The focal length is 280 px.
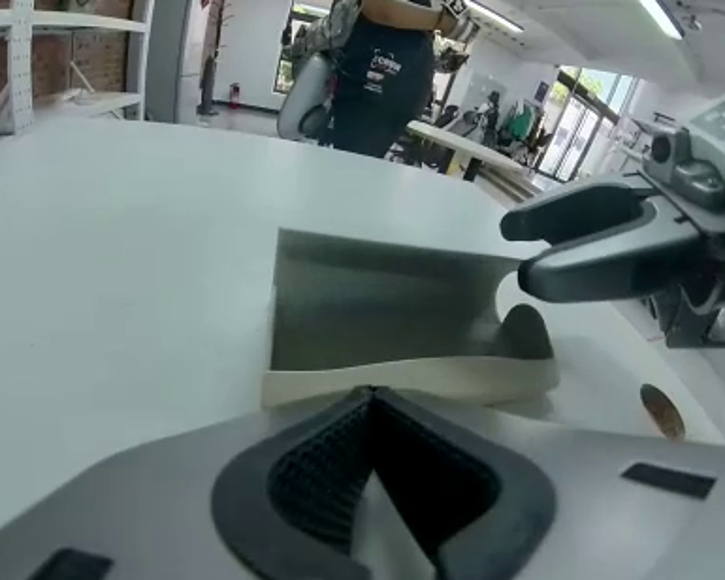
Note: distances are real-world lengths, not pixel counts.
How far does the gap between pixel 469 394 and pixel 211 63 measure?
4.954 m

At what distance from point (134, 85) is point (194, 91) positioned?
60.1 cm

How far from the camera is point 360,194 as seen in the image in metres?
0.331

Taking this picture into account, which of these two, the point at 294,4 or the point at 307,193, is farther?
the point at 294,4

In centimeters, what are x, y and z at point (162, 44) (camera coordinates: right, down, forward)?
(-167.2, -195.6, 152.8)

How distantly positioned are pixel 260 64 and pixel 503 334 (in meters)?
5.749

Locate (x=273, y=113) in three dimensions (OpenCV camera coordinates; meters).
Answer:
(-1.657, -3.209, 4.505)

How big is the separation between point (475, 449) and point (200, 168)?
34.3cm

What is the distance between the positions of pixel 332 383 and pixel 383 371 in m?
0.023

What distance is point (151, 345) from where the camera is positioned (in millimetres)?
120

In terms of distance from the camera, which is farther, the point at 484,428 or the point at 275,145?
the point at 275,145

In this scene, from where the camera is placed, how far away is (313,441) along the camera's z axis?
0.084 meters

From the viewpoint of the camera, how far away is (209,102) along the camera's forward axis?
3430 millimetres

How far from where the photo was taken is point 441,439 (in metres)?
0.082

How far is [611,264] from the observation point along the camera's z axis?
0.114 m

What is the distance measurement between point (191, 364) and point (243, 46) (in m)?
5.762

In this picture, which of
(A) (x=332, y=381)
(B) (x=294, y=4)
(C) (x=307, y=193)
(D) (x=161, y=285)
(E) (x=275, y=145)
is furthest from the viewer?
(B) (x=294, y=4)

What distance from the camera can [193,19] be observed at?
153.2 cm

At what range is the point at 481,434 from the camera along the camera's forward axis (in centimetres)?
7.9

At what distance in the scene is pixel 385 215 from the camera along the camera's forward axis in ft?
0.990

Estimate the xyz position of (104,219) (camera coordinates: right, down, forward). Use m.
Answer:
(-0.200, -0.048, 0.171)

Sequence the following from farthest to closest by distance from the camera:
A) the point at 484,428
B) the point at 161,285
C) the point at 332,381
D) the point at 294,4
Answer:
the point at 294,4, the point at 161,285, the point at 332,381, the point at 484,428

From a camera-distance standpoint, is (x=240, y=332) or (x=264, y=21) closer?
(x=240, y=332)
